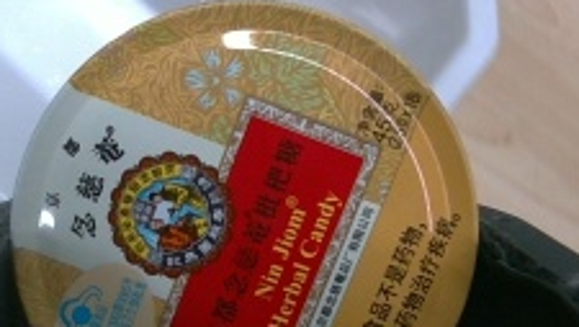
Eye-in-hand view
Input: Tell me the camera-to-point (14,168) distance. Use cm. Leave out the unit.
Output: 24
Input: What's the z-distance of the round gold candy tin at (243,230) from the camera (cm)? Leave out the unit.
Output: 7
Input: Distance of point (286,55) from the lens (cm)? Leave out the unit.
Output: 8
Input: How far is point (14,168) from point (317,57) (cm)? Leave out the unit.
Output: 21
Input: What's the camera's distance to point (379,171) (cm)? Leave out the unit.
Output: 8
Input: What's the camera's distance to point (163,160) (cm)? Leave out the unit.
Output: 7
